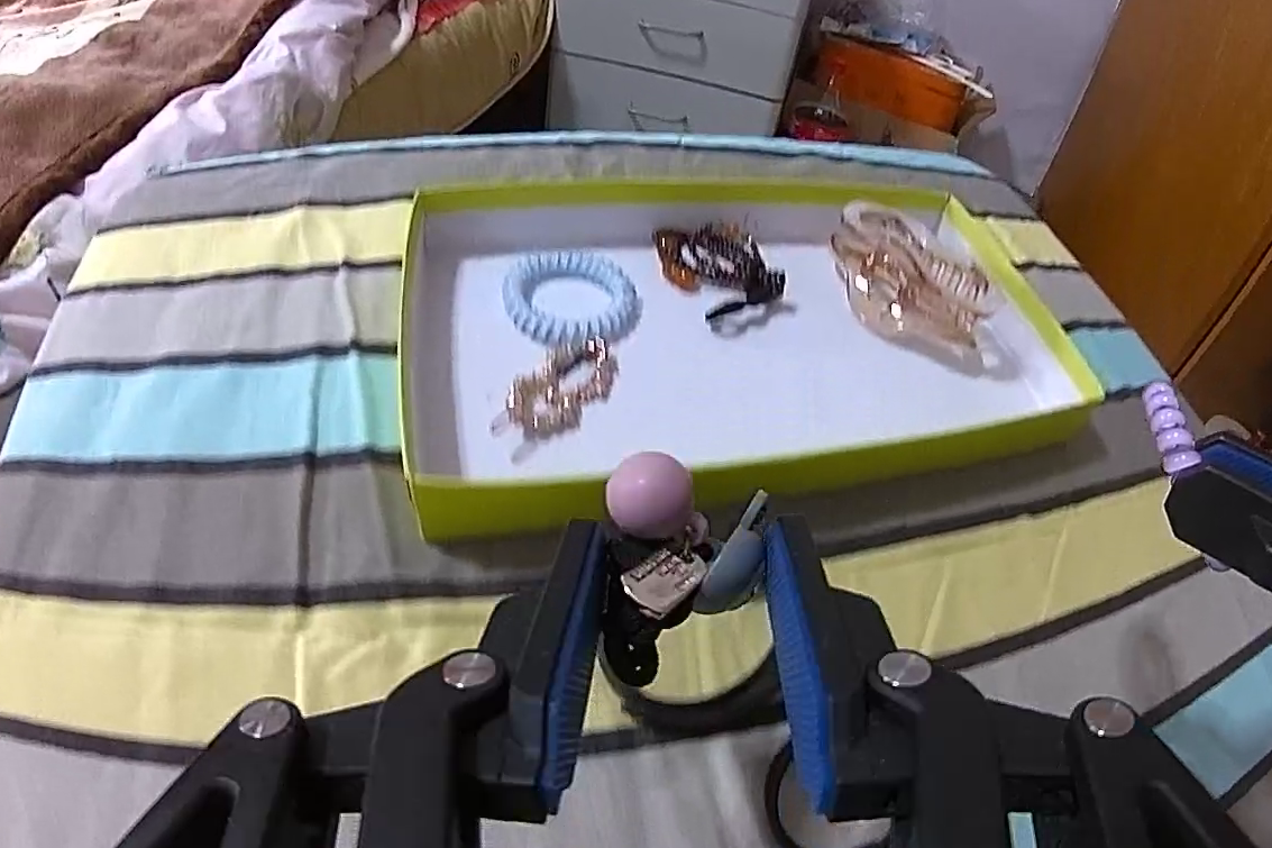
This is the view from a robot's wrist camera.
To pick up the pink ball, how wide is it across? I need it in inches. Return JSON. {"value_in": 0.6}
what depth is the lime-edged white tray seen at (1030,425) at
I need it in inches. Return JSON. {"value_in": 9.7}
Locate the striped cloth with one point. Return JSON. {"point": [243, 598]}
